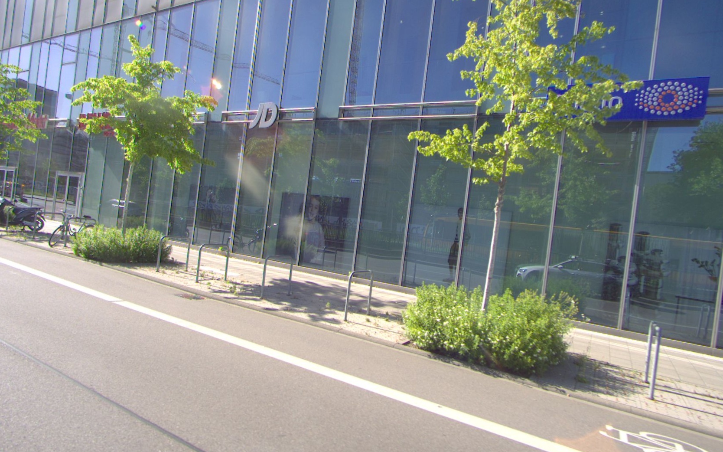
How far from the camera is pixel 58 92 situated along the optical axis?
70.1ft

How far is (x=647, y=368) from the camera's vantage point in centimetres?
692

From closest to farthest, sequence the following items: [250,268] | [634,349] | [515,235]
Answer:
1. [634,349]
2. [515,235]
3. [250,268]

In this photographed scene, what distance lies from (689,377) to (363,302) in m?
5.83

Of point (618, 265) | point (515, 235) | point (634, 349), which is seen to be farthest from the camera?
point (515, 235)

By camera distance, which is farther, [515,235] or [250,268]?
[250,268]

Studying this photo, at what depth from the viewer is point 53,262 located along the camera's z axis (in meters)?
9.78

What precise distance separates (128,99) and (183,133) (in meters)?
1.62

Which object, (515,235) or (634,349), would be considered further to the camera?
(515,235)

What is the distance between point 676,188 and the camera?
888cm

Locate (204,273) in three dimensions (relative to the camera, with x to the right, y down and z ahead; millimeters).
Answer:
(-4078, 1188, 10898)

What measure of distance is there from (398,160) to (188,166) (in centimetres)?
6307

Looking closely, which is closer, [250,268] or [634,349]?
[634,349]

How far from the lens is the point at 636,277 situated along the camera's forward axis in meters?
8.98

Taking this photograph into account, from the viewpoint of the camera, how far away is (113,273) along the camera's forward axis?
31.1ft

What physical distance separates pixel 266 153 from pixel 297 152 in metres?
2.99

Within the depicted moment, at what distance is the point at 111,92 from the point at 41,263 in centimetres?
433

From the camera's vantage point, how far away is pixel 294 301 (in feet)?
28.9

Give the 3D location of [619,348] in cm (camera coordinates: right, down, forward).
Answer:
(470, 217, 797)

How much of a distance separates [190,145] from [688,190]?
1260cm

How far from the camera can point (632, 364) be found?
7099mm

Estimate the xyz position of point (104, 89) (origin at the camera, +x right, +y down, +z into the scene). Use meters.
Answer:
(-6.46, -3.30, 10.57)

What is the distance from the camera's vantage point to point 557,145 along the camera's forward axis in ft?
20.1
